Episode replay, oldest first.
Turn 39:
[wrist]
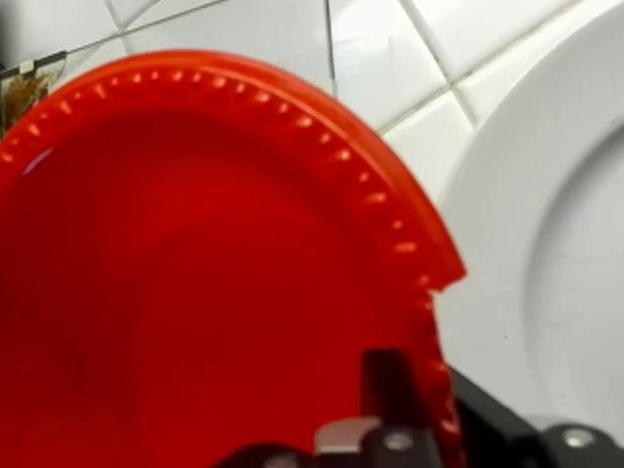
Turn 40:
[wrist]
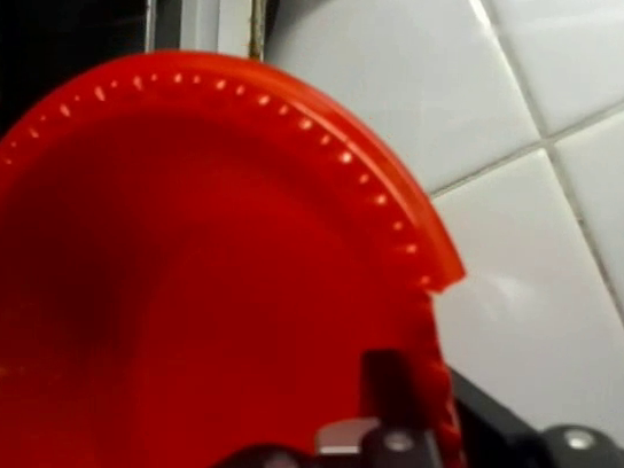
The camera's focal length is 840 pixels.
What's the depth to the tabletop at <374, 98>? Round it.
12 in or so.

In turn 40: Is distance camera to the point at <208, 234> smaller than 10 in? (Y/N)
Y

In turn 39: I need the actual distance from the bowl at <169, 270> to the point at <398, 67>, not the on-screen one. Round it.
That's roughly 6 in.

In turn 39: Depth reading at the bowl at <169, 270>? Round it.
About 8 in.

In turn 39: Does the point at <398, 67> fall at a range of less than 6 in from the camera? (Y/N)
N

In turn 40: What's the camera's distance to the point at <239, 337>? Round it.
Maybe 8 in.

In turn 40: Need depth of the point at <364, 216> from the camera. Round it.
It's about 6 in away.

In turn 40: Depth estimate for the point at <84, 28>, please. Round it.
Somewhere near 13 in.

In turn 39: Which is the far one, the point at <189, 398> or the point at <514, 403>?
The point at <514, 403> is deeper.

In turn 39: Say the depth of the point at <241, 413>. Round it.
Approximately 8 in.

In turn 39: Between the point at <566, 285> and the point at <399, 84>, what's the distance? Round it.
The distance is about 4 in.

